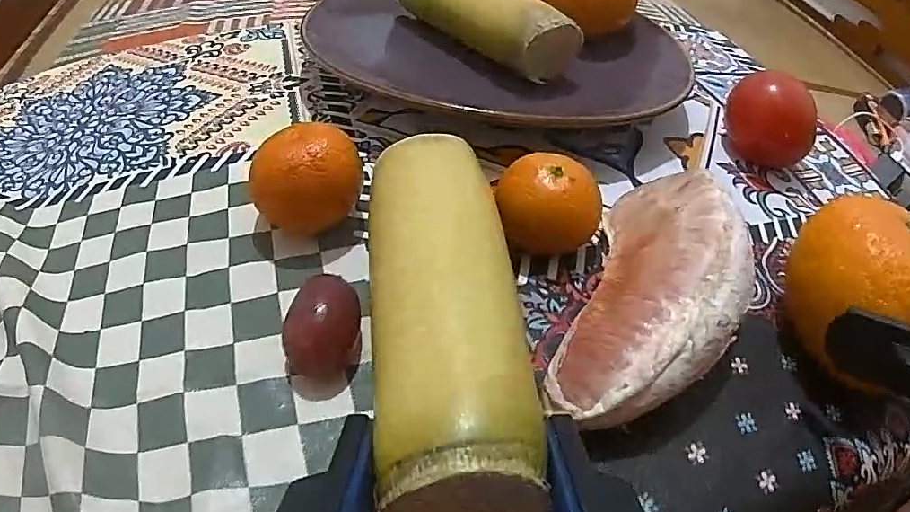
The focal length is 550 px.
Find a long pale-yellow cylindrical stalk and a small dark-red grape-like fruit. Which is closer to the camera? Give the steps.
Long pale-yellow cylindrical stalk: pixel (444, 333), depth ≈ 11.3 cm
Small dark-red grape-like fruit: pixel (323, 324), depth ≈ 13.3 cm
Comparison: 11.3 < 13.3
Closer: long pale-yellow cylindrical stalk
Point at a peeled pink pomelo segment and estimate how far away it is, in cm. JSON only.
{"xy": [660, 302], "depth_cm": 13.2}
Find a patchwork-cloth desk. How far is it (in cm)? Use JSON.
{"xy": [40, 288], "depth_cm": 14.6}
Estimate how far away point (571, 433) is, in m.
0.107
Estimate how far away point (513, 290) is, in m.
0.130
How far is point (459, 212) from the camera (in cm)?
13.7
